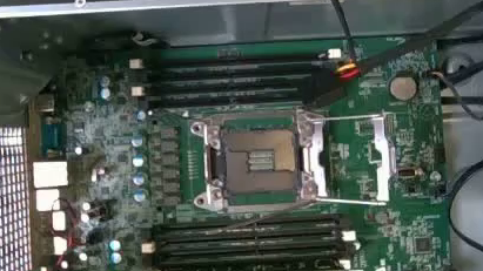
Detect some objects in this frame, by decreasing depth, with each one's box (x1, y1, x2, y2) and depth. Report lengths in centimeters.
black RAM slot: [148, 86, 298, 103]; 35.5 cm
black RAM slot: [149, 90, 300, 109]; 35.5 cm
black RAM slot: [146, 79, 302, 100]; 35.4 cm
black RAM slot: [152, 53, 327, 69]; 35.4 cm
black RAM slot: [147, 65, 326, 83]; 35.3 cm
black RAM slot: [156, 235, 340, 257]; 35.0 cm
black RAM slot: [154, 248, 343, 269]; 35.0 cm

